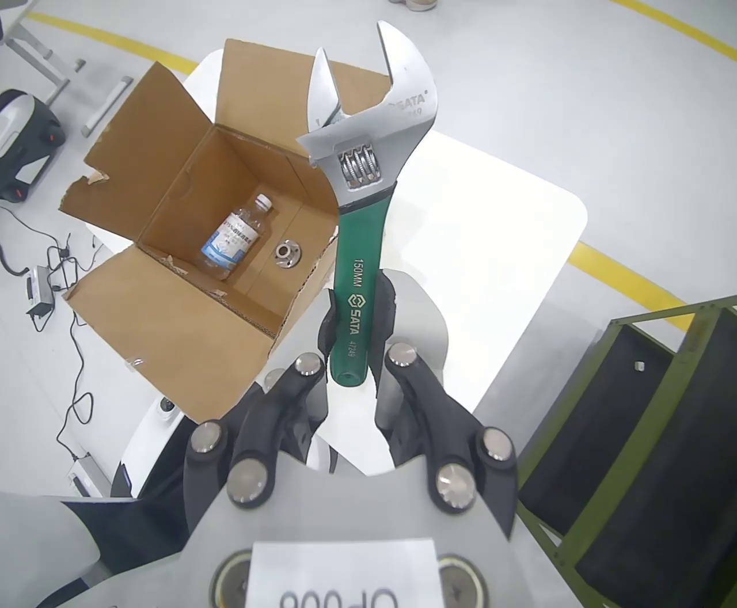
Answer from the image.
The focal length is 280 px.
Prompt: The spot at pixel (220, 88) to the spot at pixel (181, 416), how far?
[A] 3.081 meters [B] 5.935 meters [C] 1.599 meters [D] 0.830 meters
Response: D

Prompt: What's the distance between the spot at pixel (172, 209) and the spot at pixel (93, 126)?
[A] 1.954 meters [B] 4.237 meters
Response: A

Prompt: What distance separates the spot at pixel (220, 88) from the camera?
[A] 0.114 meters [B] 0.412 meters [C] 0.217 meters [D] 0.782 meters
Response: B

Prompt: Can you see whether the spot at pixel (93, 126) or the spot at pixel (181, 416) is farther from the camera?
[A] the spot at pixel (181, 416) [B] the spot at pixel (93, 126)
Response: B

Prompt: Work out how far the spot at pixel (69, 341) is from the spot at pixel (404, 94).
[A] 1.093 meters [B] 1.958 meters
Response: B

Prompt: Depth reading at the spot at pixel (404, 94)?
[A] 0.095 meters [B] 0.047 meters
Response: A

Prompt: For my depth test, please say which of the spot at pixel (69, 341) and the spot at pixel (513, 327) is the farther object.
[A] the spot at pixel (69, 341) [B] the spot at pixel (513, 327)
Response: A

